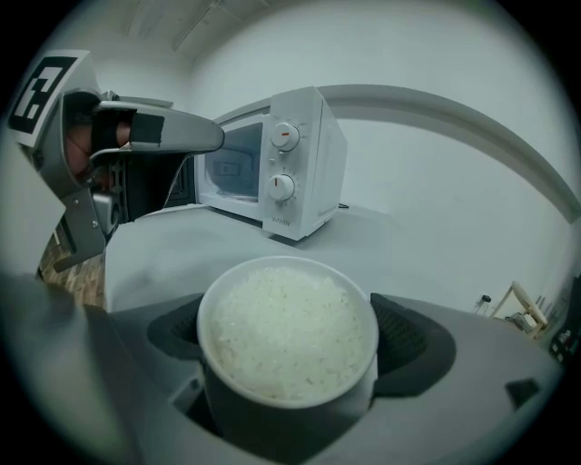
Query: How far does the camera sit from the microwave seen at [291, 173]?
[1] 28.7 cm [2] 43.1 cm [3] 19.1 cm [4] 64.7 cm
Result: 3
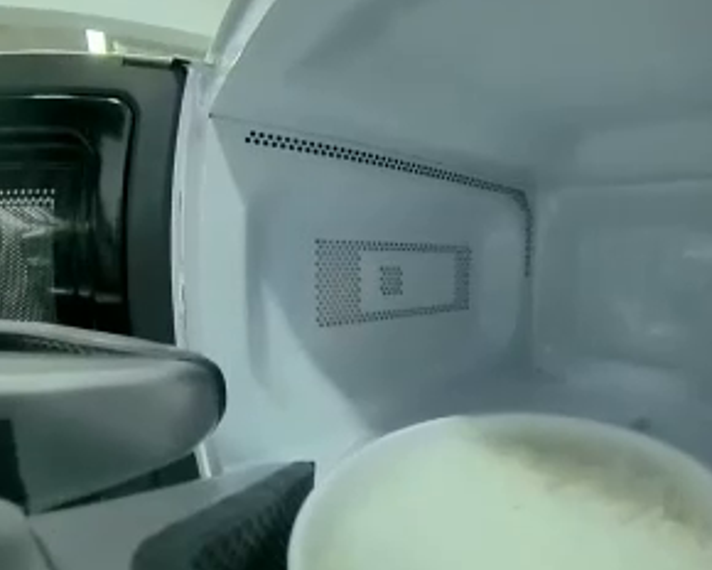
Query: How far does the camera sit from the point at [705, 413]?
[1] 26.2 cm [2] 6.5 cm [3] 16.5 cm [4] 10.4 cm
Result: 3
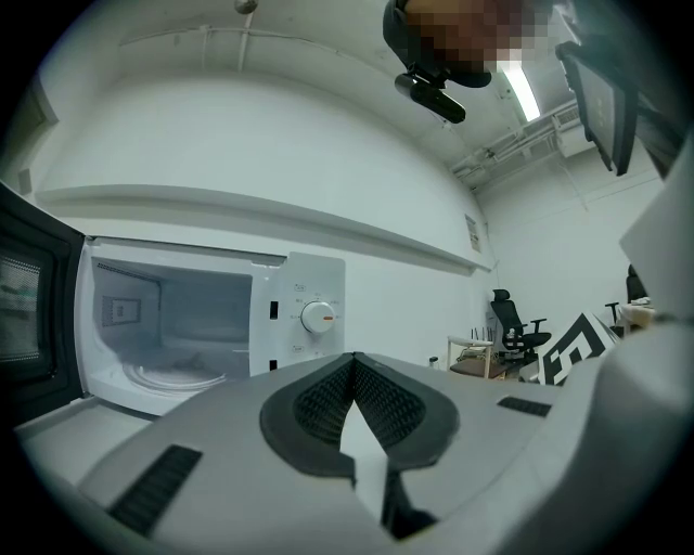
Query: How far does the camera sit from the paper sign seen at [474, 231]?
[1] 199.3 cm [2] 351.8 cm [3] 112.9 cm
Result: 1
